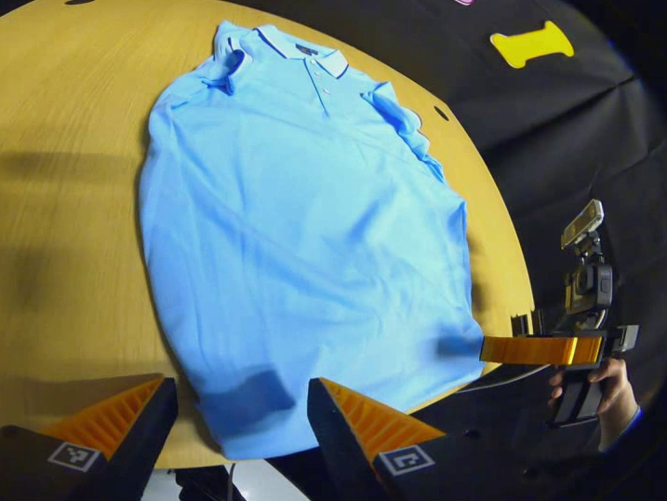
Prompt: I'd like the distance from the camera to the blue shirt at pixel (295, 250). I need it in centimetres. No need to be exact. Tell me briefly.
Response: About 20 cm from the camera.

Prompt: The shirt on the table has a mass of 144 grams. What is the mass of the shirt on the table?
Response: The shirt has a mass of 144 grams.

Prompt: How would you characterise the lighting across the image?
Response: The table and the garment are brightly lit, while the area to the right is dark.

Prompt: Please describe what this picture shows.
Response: A light blue polo shirt is laid out on a wooden table, with the orange and black fingers of a gripper in the foreground and a hand holding another gripper device at the right.

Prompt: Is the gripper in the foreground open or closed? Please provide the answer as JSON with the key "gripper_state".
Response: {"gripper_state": "open"}

